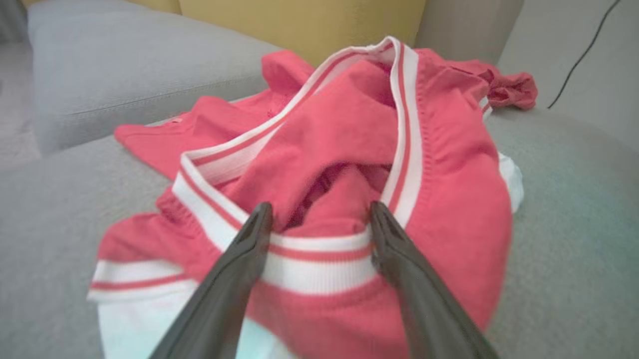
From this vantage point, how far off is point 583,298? Maybe 13.7cm.
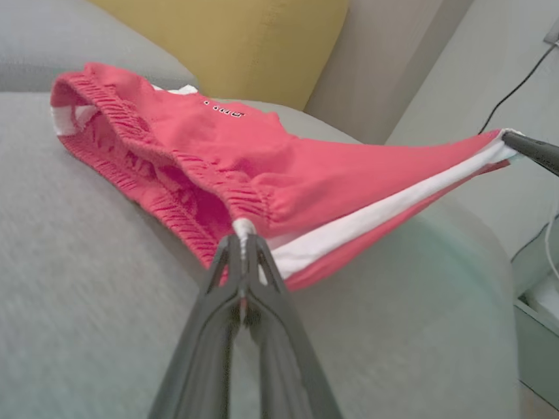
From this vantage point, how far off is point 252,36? Maybe 66.8cm.
